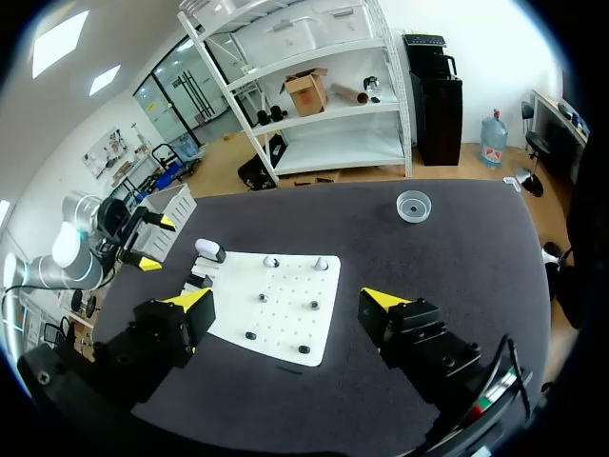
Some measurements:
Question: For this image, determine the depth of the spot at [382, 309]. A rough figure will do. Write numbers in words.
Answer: eight centimetres

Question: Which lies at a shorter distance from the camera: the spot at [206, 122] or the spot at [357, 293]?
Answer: the spot at [357, 293]

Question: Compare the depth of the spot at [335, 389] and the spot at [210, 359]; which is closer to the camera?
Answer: the spot at [335, 389]

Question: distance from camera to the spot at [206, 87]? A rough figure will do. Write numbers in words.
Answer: two hundred eighty-seven centimetres

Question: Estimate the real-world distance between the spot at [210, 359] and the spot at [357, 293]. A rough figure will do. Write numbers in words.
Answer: twenty-five centimetres

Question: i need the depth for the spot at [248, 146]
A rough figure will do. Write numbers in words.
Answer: two hundred eighty-three centimetres

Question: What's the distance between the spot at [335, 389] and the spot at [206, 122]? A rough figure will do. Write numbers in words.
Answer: four hundred forty-two centimetres

